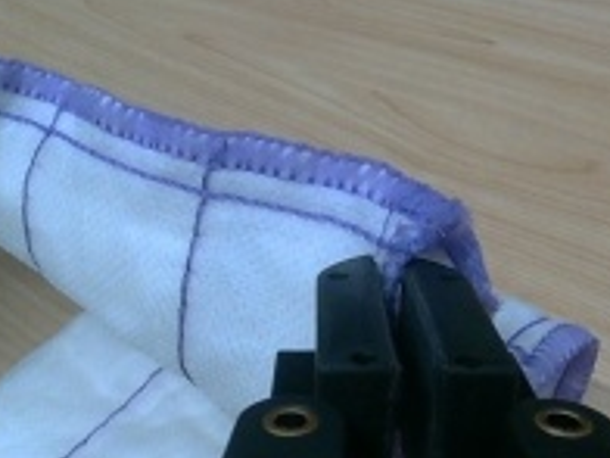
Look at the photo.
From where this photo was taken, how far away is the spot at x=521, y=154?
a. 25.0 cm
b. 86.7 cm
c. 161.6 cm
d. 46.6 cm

a. 25.0 cm

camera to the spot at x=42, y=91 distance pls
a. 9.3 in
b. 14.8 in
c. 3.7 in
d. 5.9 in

d. 5.9 in

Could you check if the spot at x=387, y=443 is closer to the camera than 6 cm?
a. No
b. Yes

a. No

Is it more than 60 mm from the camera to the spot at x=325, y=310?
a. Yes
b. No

a. Yes

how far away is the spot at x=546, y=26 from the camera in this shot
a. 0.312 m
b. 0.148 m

a. 0.312 m

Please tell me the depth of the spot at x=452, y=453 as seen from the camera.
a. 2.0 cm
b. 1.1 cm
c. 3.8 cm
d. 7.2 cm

d. 7.2 cm

